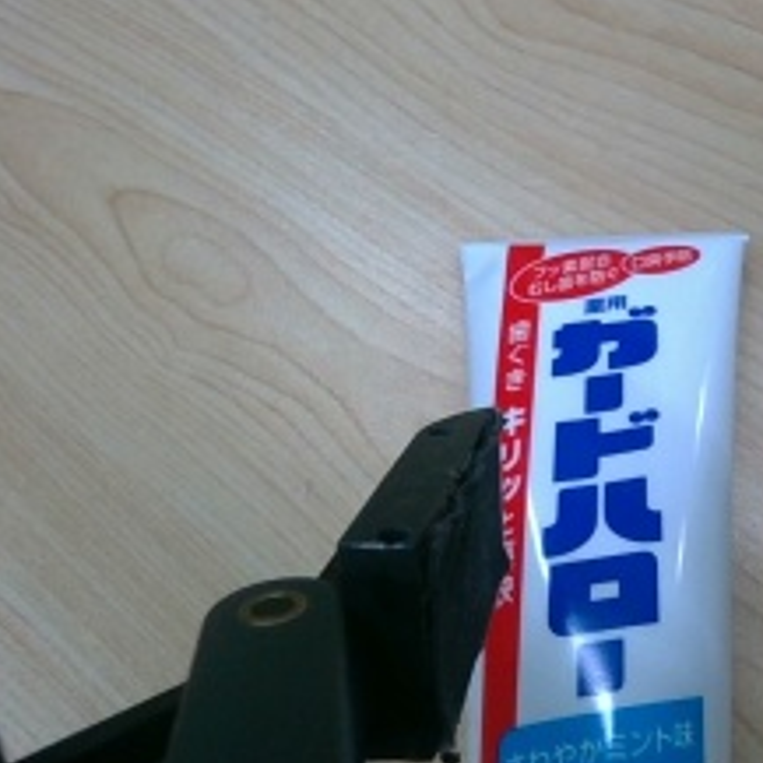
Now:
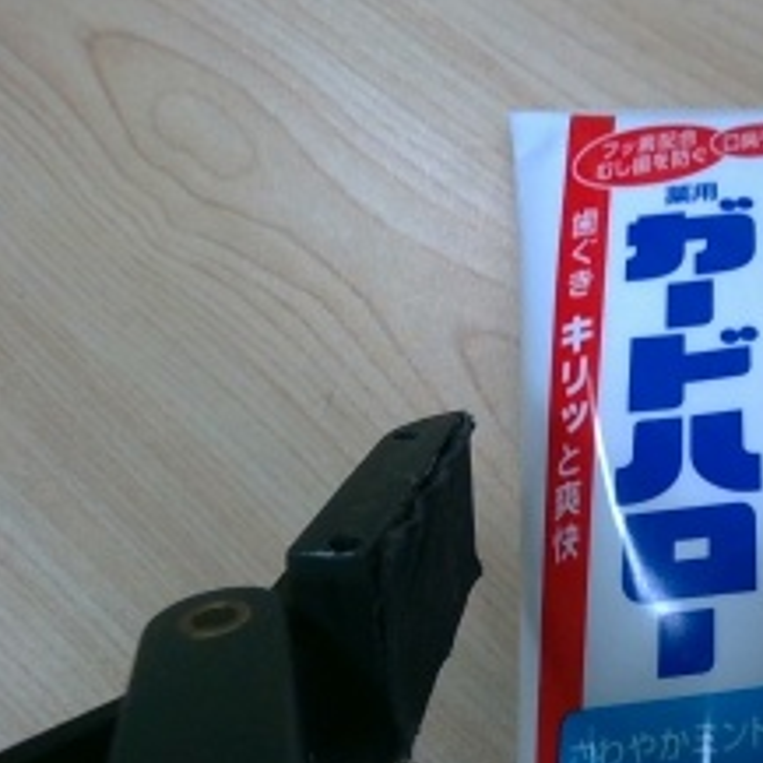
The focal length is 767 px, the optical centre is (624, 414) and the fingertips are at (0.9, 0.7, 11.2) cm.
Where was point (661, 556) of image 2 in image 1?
[580, 597]
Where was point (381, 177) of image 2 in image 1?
[355, 300]
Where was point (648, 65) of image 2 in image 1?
[575, 201]
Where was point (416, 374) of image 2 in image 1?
[383, 462]
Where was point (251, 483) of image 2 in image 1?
[240, 562]
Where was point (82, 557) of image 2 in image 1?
[89, 633]
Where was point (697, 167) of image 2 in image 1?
[611, 283]
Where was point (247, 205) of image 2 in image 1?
[241, 326]
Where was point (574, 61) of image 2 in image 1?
[515, 201]
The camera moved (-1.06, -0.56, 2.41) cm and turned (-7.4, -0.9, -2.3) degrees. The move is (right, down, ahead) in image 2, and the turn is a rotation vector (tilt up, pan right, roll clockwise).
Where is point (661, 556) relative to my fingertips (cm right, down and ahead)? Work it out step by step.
Match in image 1: (580, 597)
Lens distortion: small
Corrected for the turn = (580, 597) rotated by (7.4, 0.9, 2.3) degrees = (588, 493)
Shift in x = 588 - 661 = -73 px
Pixels from centre = 588 - 624 = -36 px
Depth = (focal length * move right - pixels from centre * move ahead) / shift = (767 * (-1.06) - (-36) * 2.41) / (-73) = (-813.02 - (-86.76)) / (-73) = -726.26 / (-73) = 9.9 cm
Right of the camera = (x - centre x) * depth / focal length = (661 - 624) * 9.9 / 767 = 0.5 cm
Down from the camera = (y - centre y) * depth / focal length = (556 - 414) * 9.9 / 767 = 1.8 cm
From the fingertips = (right, down, depth) - fingertips = (0.5, 1.8, 9.9) - (0.9, 0.7, 11.2) = (-0.4, 1.1, -1.3) cm
Between the fingers? yes
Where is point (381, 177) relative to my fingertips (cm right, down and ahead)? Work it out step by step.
Match in image 1: (355, 300)
Lens distortion: small
Corrected for the turn = (355, 300) rotated by (7.4, 0.9, 2.3) degrees = (368, 186)
Shift in x = 368 - 381 = -13 px
Pixels from centre = 368 - 624 = -256 px
Depth = (focal length * move right - pixels from centre * move ahead) / shift = (767 * (-1.06) - (-256) * 2.41) / (-13) = (-813.02 - (-616.96)) / (-13) = -196.06 / (-13) = 15.1 cm
Right of the camera = (x - centre x) * depth / focal length = (381 - 624) * 15.1 / 767 = -4.8 cm
Down from the camera = (y - centre y) * depth / focal length = (177 - 414) * 15.1 / 767 = -4.7 cm
From the fingertips = (right, down, depth) - fingertips = (-4.8, -4.7, 15.1) - (0.9, 0.7, 11.2) = (-5.7, -5.4, 3.9) cm
Between the fingers? no
